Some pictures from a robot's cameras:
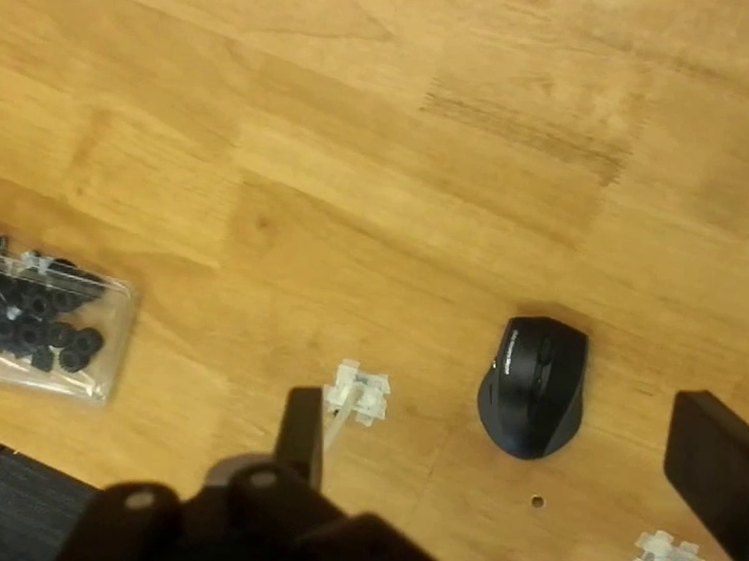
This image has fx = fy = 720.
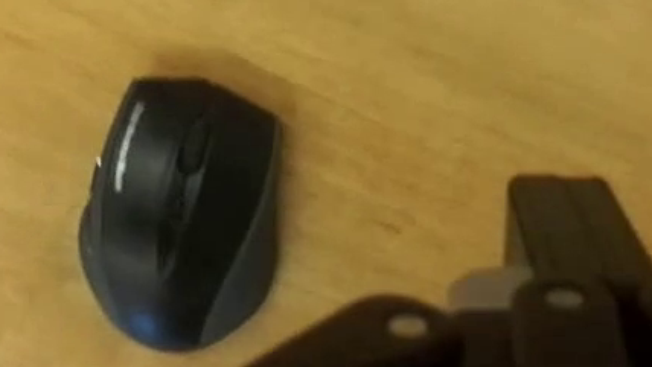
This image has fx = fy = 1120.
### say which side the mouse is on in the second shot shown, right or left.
left

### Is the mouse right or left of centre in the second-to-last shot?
right

